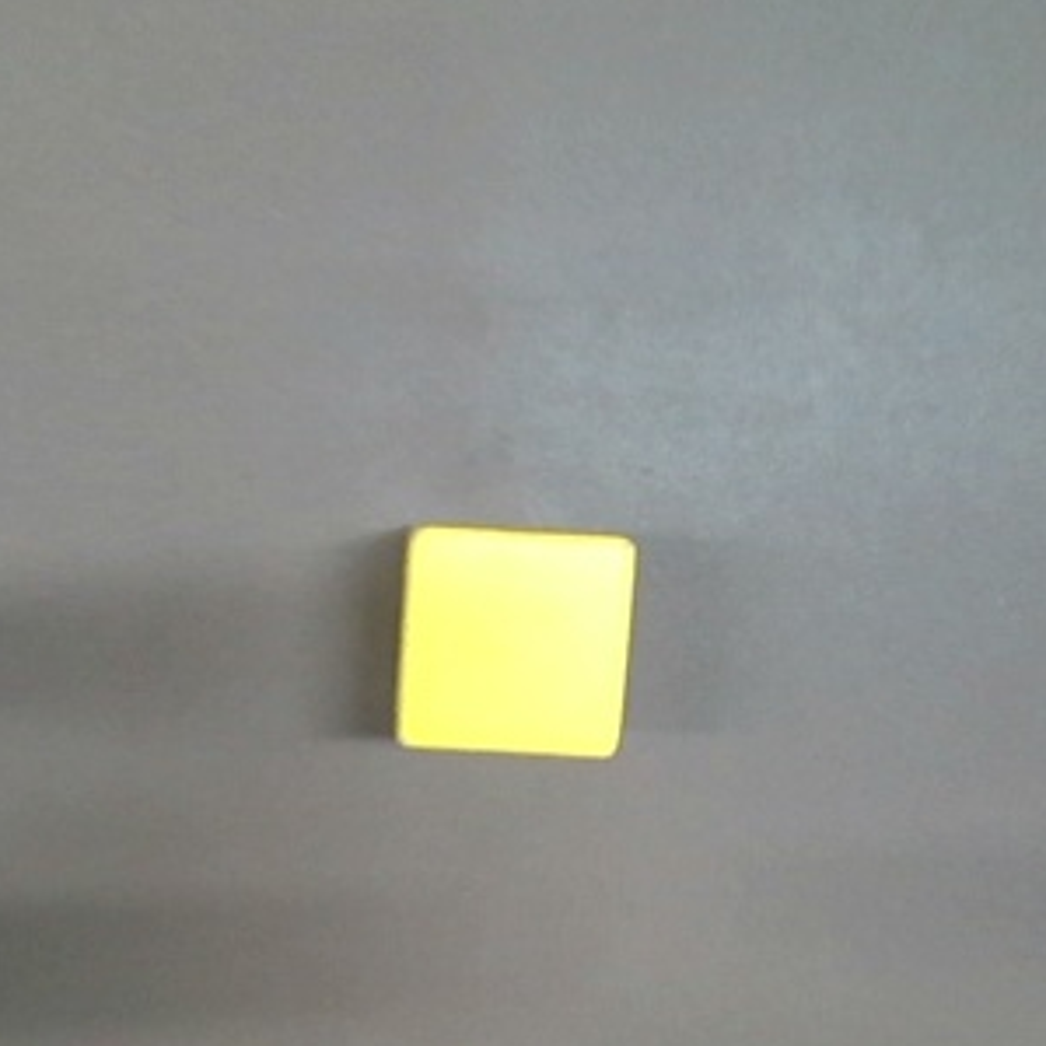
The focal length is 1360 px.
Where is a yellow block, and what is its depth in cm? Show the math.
Location: (519, 613)
Opposite edges: (405, 636), (628, 647)
Size in pixels = sqrt((628 - 405)^2 + (647 - 636)^2) = 223 px
True size: about 4.9 cm
Depth = focal length * true size / size in pixels = 1360 * 4.9 / 223 = 29.9 cm
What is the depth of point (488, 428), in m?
0.340
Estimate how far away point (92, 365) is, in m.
0.338
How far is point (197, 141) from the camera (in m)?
0.330
